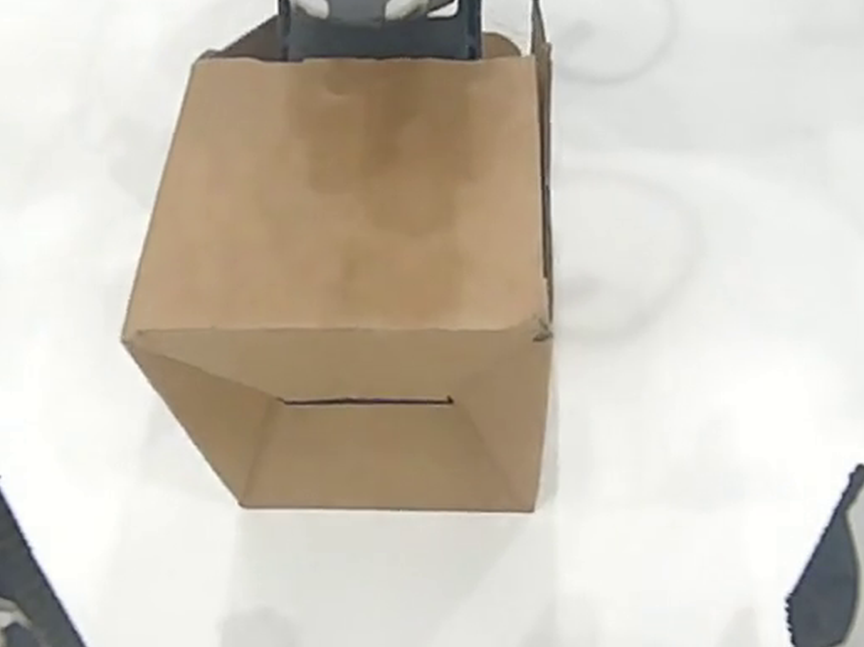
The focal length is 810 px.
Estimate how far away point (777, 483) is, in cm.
21.5
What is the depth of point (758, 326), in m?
0.24
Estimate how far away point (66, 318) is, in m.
0.26
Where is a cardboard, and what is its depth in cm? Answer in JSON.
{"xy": [342, 305], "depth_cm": 14.9}
